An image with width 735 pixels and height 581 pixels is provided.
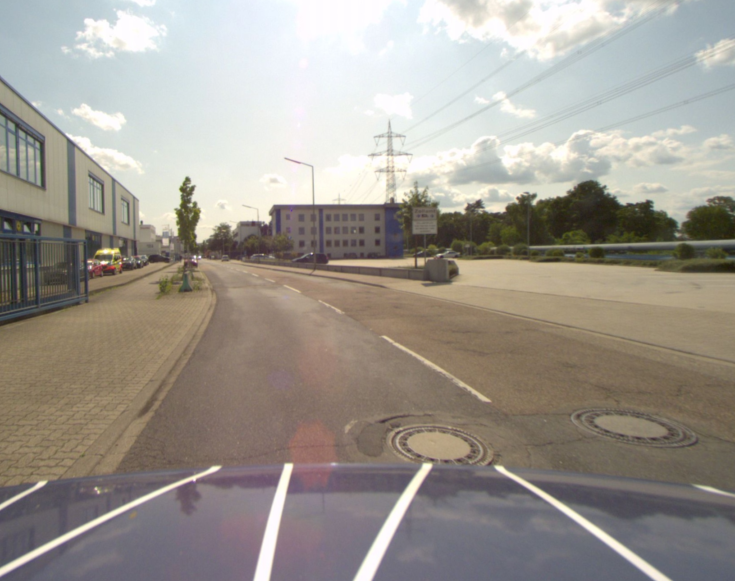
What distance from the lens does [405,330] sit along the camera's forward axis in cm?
841

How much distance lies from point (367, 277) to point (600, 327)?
13.6 m

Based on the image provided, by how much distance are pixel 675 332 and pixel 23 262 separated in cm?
1340

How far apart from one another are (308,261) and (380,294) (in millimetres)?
21841

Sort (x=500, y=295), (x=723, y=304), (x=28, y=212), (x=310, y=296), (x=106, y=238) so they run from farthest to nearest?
(x=106, y=238), (x=28, y=212), (x=310, y=296), (x=500, y=295), (x=723, y=304)

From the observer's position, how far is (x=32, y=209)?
2019 centimetres

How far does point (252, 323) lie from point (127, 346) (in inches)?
119

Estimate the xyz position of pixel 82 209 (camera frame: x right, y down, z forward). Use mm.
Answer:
(-23342, -6517, 29378)

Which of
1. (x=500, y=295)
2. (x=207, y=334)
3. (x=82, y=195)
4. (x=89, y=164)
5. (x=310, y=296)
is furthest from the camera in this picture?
(x=89, y=164)

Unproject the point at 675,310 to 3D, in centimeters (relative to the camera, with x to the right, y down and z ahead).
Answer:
(629, 35, 1016)

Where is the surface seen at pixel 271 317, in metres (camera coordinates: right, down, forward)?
(-2.58, 0.70, 10.54)

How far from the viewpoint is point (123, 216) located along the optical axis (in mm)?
45771

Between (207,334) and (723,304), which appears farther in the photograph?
(723,304)

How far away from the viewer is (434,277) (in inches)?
730

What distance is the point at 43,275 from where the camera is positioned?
9235 mm

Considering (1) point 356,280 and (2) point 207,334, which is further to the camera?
(1) point 356,280

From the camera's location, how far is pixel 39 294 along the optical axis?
29.8 feet

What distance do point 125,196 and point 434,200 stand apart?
43018 millimetres

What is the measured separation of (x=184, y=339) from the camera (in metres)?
7.93

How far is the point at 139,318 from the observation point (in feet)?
32.9

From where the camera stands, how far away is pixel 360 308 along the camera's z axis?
37.9 feet

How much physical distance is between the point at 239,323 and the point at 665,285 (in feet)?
50.4
